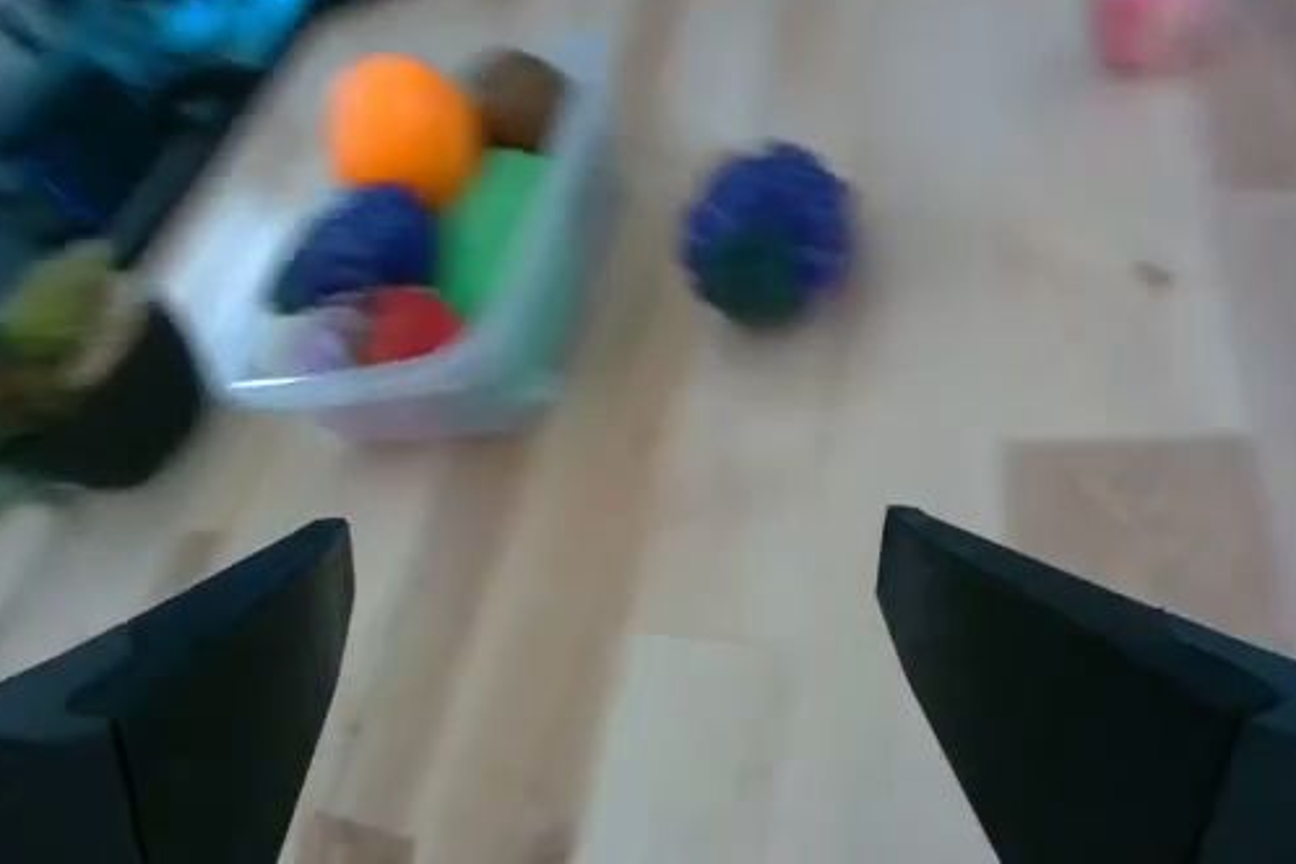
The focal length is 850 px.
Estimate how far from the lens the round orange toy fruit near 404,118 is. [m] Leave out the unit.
0.279
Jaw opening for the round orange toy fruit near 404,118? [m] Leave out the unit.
0.054
